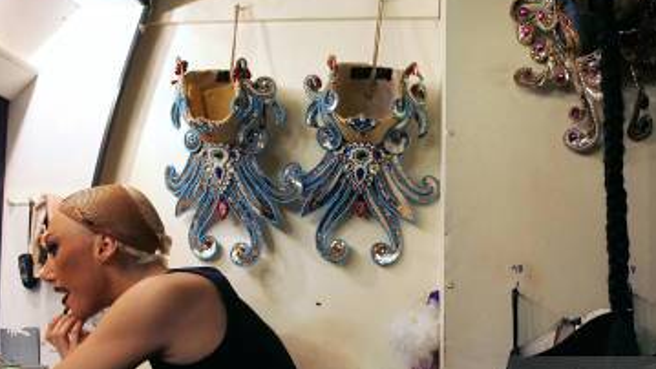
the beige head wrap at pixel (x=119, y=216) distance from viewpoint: 1.604 m.
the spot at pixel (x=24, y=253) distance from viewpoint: 2.325 m.
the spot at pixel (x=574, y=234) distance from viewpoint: 1.914 m.
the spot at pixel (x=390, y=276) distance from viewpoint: 2.325 m.
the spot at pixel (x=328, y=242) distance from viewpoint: 2.292 m.
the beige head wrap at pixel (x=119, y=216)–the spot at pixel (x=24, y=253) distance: 0.905 m.
